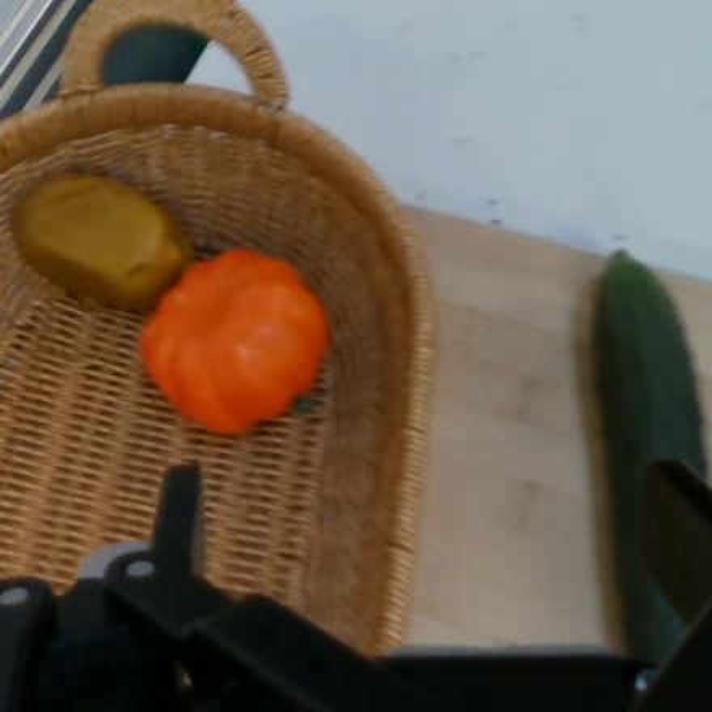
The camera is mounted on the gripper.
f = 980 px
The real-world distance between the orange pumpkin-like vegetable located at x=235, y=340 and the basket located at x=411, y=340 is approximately 0.071 m.
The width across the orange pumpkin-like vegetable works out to 0.077 m.
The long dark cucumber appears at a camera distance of 0.395 m.
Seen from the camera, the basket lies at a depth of 0.385 m.
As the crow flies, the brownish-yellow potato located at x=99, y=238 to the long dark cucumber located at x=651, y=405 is 0.242 m.
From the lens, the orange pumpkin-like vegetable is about 0.399 m away.
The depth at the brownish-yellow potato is 0.439 m.
